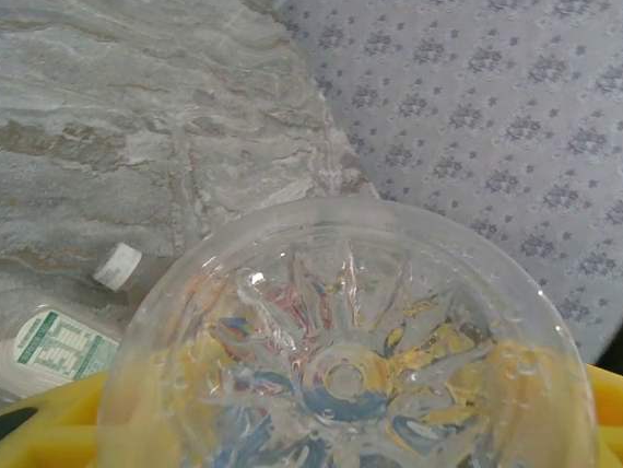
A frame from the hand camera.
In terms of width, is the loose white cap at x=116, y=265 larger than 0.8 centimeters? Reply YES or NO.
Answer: YES
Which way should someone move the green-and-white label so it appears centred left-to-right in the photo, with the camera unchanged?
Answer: right
